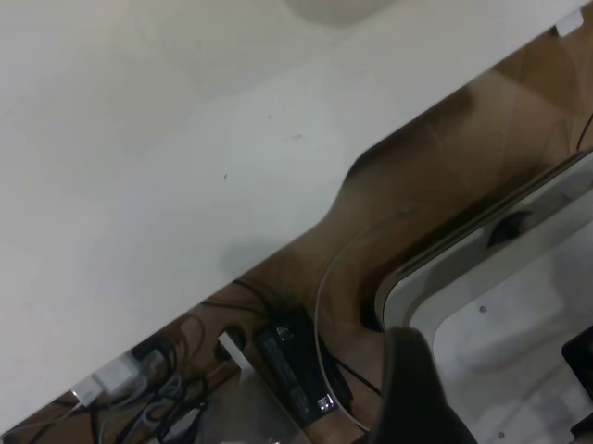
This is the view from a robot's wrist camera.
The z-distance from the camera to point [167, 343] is 94.1 centimetres.
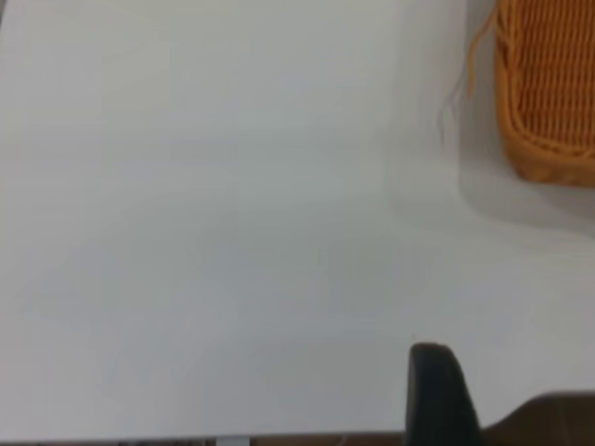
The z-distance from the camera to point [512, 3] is 49.2 centimetres.
